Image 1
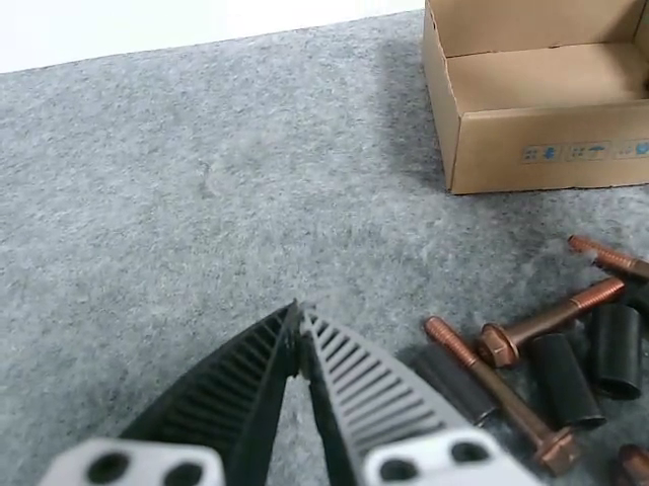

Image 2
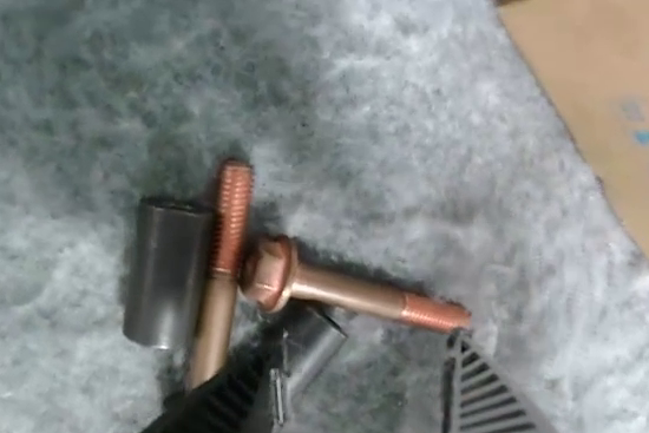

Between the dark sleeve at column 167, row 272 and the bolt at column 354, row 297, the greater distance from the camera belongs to the bolt.
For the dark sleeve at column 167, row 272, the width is 17 millimeters.
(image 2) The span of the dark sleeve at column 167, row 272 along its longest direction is 36 millimeters.
